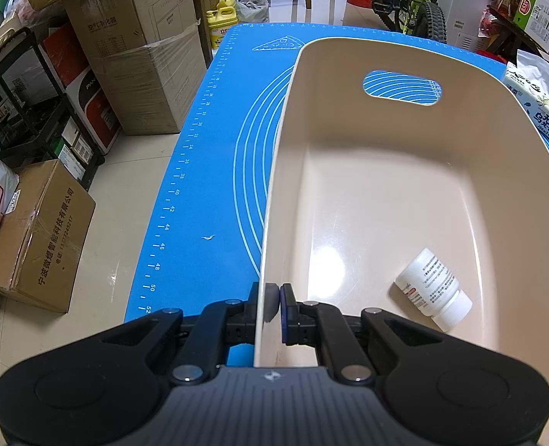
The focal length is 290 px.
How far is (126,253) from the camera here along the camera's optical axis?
73.7 centimetres

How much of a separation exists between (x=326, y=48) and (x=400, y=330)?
22.0cm

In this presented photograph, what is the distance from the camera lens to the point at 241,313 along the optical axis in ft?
0.329

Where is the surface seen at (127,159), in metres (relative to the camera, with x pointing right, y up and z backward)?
(-0.529, 0.228, -0.919)

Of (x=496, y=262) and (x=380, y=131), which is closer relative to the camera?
(x=496, y=262)

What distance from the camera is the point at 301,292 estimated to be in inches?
8.54

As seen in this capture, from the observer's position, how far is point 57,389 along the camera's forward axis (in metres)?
0.043

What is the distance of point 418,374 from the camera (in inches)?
2.15

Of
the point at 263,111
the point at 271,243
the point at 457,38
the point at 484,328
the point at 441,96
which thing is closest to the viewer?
the point at 271,243

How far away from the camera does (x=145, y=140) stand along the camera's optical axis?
3.146ft

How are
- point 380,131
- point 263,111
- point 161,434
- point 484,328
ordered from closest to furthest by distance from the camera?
point 161,434
point 484,328
point 380,131
point 263,111

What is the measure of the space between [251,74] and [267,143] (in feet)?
0.483

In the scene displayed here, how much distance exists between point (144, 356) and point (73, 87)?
0.984m

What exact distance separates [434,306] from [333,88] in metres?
0.204

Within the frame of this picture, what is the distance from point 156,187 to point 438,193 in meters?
0.800

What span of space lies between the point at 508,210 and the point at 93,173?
43.89 inches

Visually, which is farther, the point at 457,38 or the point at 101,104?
the point at 457,38

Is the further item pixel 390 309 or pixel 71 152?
pixel 71 152

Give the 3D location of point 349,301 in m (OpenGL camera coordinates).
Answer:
(0.059, -0.062, -0.215)

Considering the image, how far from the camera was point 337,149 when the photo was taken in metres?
0.285

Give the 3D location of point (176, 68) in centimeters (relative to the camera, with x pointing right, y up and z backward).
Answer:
(-32.8, 51.4, -81.9)

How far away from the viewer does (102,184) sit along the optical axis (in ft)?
2.861

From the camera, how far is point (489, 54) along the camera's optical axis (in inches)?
32.11
